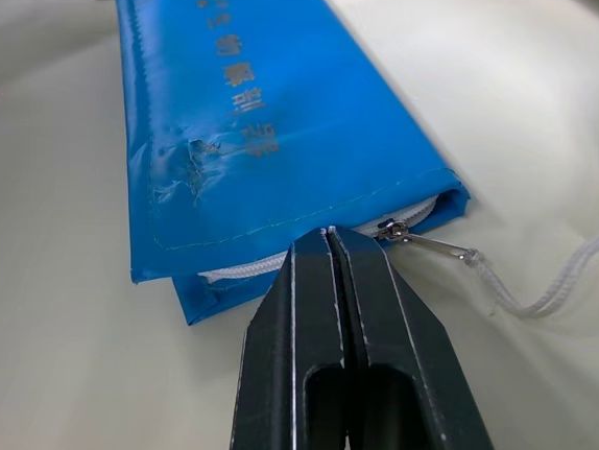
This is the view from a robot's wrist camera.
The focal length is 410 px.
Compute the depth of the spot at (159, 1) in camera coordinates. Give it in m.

0.167

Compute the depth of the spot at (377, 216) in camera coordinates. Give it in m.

0.103

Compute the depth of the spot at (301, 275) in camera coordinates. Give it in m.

0.073

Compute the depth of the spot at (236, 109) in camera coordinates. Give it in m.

0.124

